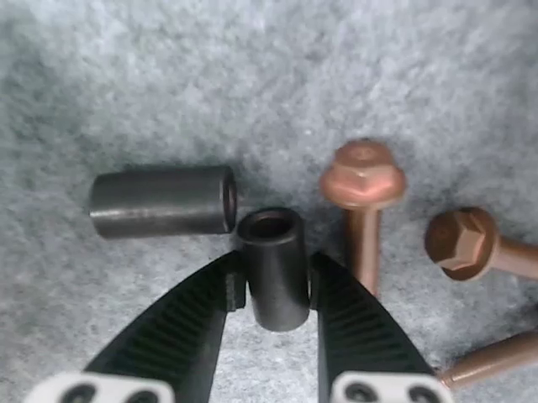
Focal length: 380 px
The camera sees the black metal sleeve at x=273, y=253 at a depth of 4 in.
